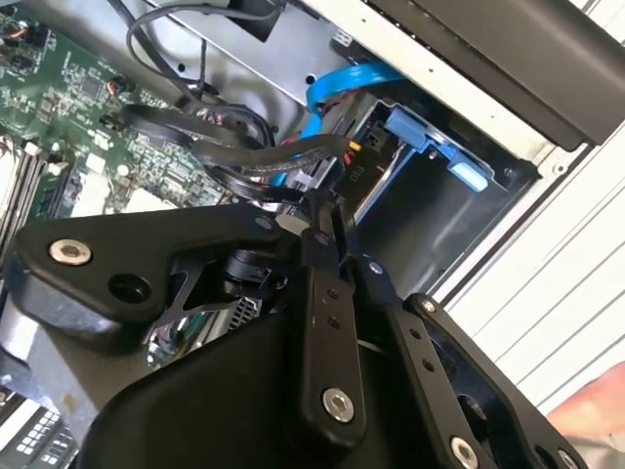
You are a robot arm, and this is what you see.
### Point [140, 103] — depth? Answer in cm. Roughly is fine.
About 29 centimetres from the camera.

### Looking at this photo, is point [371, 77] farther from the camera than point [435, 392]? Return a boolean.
true

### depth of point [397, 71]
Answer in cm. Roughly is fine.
Approximately 14 centimetres.

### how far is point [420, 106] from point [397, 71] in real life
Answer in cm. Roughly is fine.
About 2 centimetres, straight-line.

